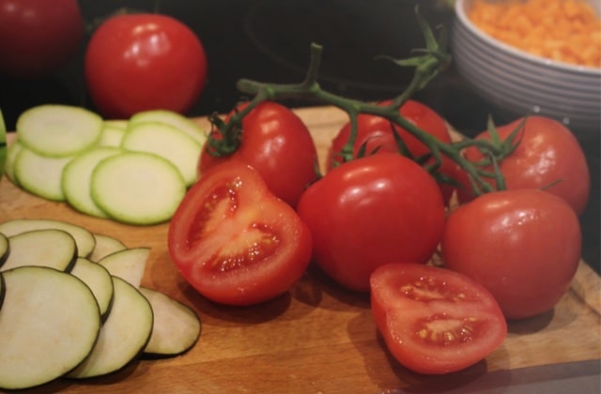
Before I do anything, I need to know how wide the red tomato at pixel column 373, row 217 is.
66 millimeters
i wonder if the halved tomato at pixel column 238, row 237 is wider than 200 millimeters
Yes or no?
no
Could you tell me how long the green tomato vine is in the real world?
159 millimeters
